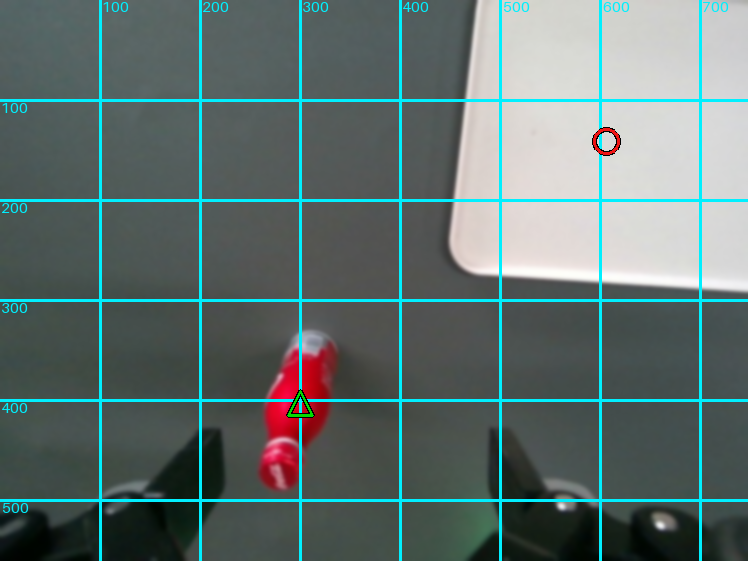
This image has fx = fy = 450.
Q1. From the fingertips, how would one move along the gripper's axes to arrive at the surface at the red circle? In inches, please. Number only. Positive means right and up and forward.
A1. +8.7, +5.9, +11.1

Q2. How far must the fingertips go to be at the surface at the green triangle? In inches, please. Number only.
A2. 8.4

